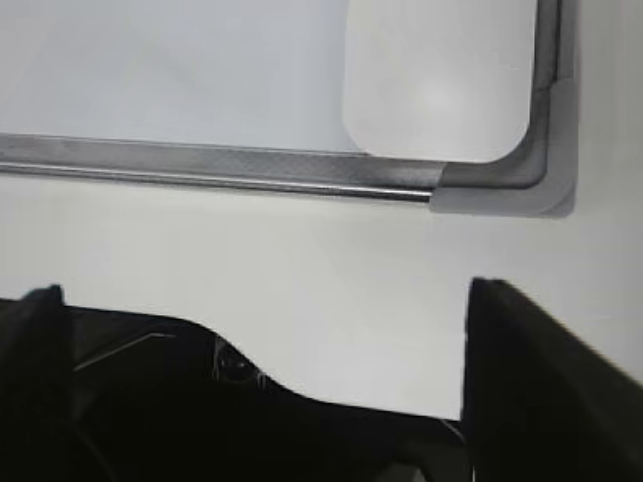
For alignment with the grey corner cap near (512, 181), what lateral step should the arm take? 8.5 centimeters to the right
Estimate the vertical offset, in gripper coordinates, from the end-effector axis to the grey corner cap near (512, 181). 3.9 centimeters down
